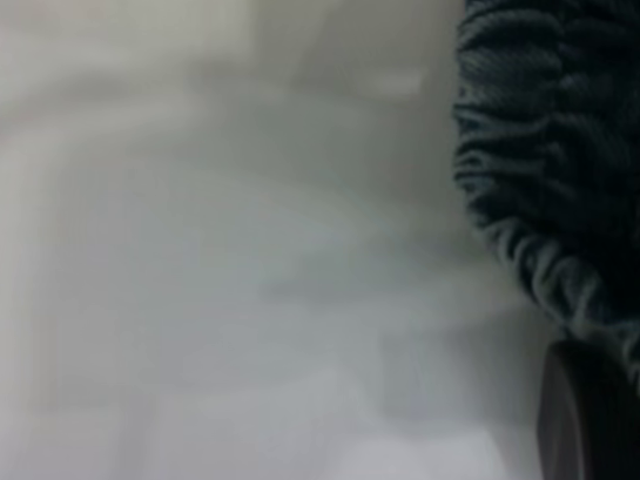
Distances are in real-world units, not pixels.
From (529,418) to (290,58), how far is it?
88 millimetres

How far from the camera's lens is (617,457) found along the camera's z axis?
91 mm

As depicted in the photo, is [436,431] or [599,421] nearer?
[599,421]

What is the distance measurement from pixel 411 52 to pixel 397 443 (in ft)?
0.253

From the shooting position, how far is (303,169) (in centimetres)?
12.9

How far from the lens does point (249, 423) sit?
0.141 m

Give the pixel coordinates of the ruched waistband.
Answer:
(593, 167)

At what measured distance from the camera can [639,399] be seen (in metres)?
0.105

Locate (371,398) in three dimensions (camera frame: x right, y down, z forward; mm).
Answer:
(10, 31, 143)

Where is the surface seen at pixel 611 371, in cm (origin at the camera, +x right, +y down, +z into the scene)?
(4.6, 2.1, 11.3)

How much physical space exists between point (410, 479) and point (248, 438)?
0.035 metres

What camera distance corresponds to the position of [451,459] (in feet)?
0.487

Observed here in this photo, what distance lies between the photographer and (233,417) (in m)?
0.140

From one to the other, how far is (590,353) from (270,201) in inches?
2.39

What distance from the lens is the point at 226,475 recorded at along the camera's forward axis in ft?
0.470

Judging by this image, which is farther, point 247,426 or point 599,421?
point 247,426

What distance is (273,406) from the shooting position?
0.141 meters
